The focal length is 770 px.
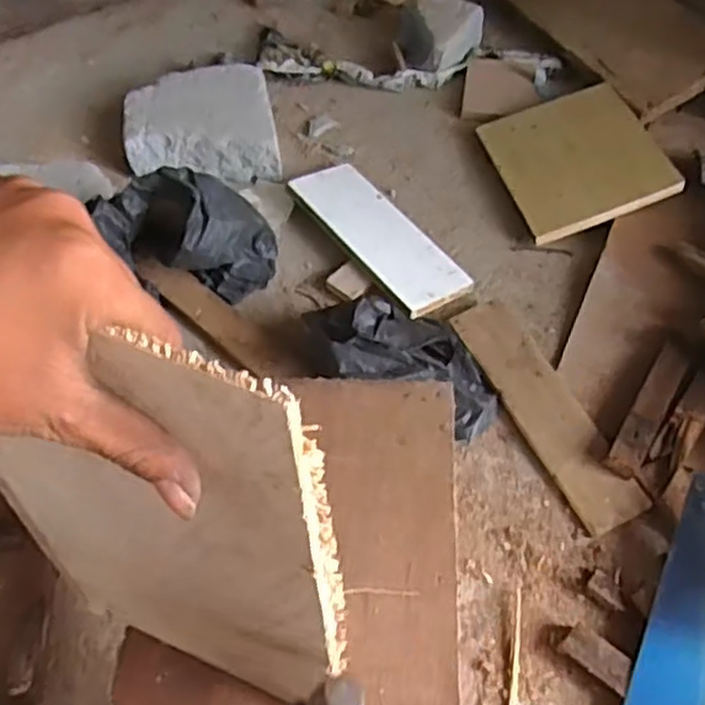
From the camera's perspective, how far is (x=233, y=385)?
223 millimetres

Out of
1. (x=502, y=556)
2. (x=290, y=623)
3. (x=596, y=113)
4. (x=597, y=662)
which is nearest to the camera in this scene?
(x=290, y=623)

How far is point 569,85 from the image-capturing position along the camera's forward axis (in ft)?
3.67

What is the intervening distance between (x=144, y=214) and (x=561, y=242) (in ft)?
1.68

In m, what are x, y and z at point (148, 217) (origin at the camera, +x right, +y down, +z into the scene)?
(-0.241, -0.160, 0.907)

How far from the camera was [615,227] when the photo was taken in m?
0.97

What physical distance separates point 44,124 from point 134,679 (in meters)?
0.97

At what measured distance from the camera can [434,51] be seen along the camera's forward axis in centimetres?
113.9

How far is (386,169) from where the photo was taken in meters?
1.07

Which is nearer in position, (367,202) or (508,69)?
(367,202)

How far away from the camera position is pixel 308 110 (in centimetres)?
114.5

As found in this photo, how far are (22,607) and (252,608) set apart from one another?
44.9cm

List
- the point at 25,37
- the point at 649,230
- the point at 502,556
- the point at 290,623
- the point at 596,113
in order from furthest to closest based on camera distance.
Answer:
1. the point at 25,37
2. the point at 596,113
3. the point at 649,230
4. the point at 502,556
5. the point at 290,623

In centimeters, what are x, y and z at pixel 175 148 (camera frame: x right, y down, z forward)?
(-23.9, -27.5, 103.4)

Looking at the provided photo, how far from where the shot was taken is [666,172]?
97.0 cm

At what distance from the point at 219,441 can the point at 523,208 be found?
816 millimetres

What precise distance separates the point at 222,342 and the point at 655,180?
22.90 inches

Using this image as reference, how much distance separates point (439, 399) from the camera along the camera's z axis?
60.8 cm

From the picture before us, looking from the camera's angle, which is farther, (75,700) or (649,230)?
(649,230)

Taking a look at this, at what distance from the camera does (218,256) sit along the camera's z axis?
86.6cm

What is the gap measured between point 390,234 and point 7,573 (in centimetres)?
57.4

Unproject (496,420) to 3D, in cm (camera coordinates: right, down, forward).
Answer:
(15.9, 7.5, 84.4)

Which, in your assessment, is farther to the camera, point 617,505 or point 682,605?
point 617,505
